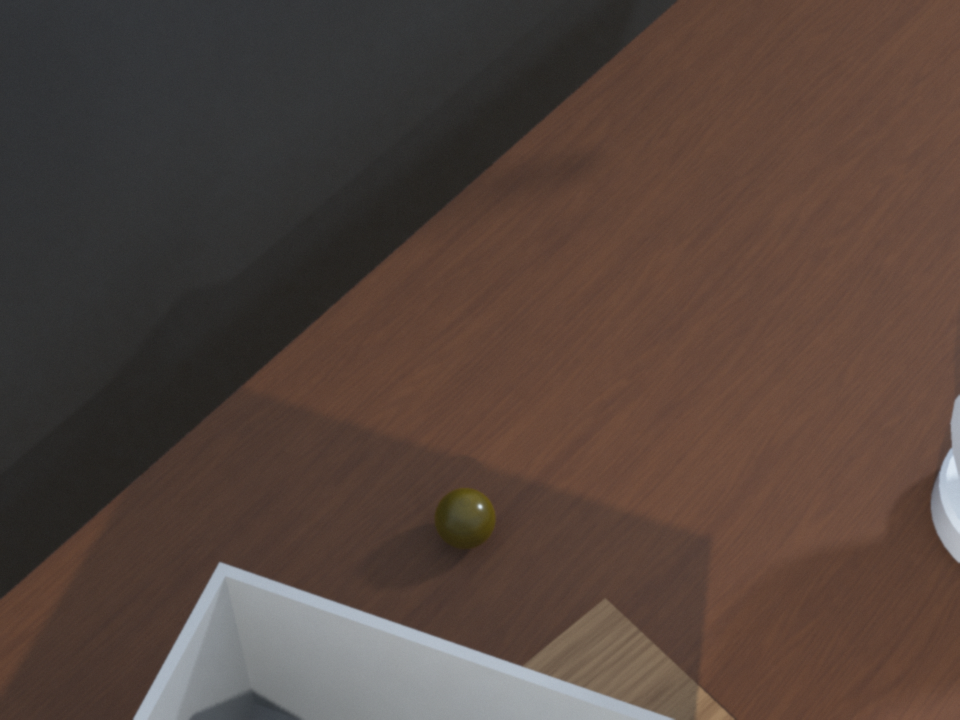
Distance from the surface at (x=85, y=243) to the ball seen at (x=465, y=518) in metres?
It's about 0.40m.
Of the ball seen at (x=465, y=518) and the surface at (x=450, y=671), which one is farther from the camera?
the ball seen at (x=465, y=518)
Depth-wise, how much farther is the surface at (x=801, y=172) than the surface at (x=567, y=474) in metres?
0.18m farther.
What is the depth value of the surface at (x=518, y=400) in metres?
The surface at (x=518, y=400) sits about 1.27m away.
